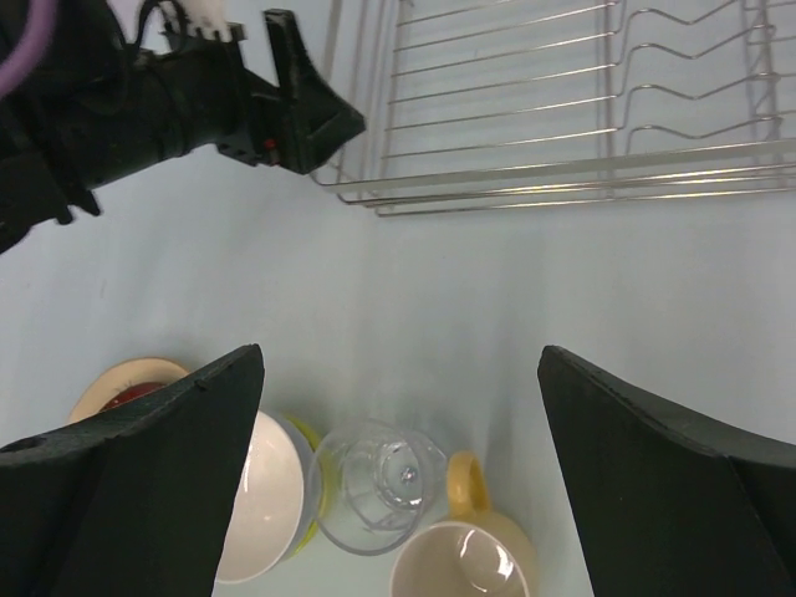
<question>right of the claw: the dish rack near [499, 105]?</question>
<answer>yes</answer>
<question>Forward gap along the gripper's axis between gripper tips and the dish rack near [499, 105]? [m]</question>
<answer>0.34</answer>
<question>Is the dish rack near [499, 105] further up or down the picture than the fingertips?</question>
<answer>up</answer>
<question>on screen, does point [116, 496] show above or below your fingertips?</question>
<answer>below</answer>
